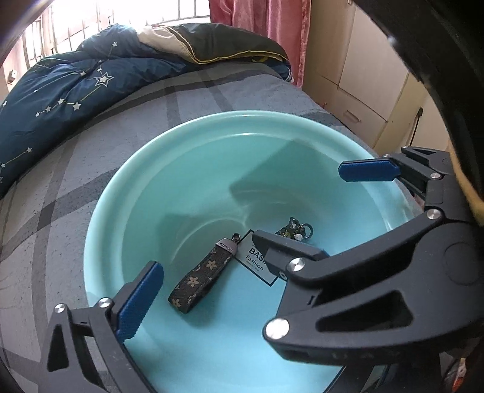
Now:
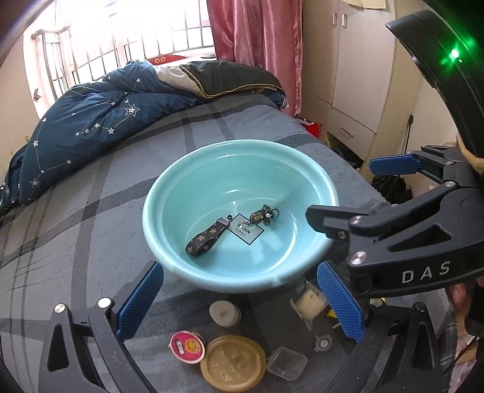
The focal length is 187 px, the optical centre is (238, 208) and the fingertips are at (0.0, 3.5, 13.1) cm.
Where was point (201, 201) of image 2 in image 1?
[190, 209]
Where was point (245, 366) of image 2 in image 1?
out of view
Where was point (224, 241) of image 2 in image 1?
[229, 278]
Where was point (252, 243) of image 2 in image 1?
[275, 283]
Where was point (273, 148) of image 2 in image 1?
[297, 126]
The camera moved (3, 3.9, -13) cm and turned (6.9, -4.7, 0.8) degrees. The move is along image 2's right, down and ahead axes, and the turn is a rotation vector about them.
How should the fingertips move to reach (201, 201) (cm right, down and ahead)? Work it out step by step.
Match in image 1: (190, 209)
Lens distortion: small
With the camera's turn undone = (190, 209) rotated by (-6.9, 4.7, -0.8) degrees = (206, 232)
Shift in y = 232 - 201 = 31 px
Pixels from centre = 232 - 208 = 24 px
Depth = (focal length * move down - pixels from centre * move ahead) / shift = (187 * 3.9 - 24 * (-13)) / 31 = (729.3 - (-312)) / 31 = 1041.3 / 31 = 33.6 cm
Right of the camera = (x - centre x) * depth / focal length = (201 - 238) * 33.6 / 187 = -6.6 cm
Down from the camera = (y - centre y) * depth / focal length = (201 - 208) * 33.6 / 187 = -1.3 cm
Offset = (right, down, depth) - fingertips = (-6.6, -1.3, 33.6) - (0.0, 3.5, 13.1) = (-6.6, -4.8, 20.5) cm
Between the fingers? no
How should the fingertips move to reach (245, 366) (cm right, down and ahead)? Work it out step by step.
Match in image 1: out of view, so can't triangulate
Estimated depth ~ 16.0 cm
Right of the camera ~ 0.7 cm
Down from the camera ~ 18.5 cm
Offset = (right, down, depth) - fingertips = (0.7, 18.5, 16.0) - (0.0, 3.5, 13.1) = (0.7, 15.0, 2.9) cm
Between the fingers? no
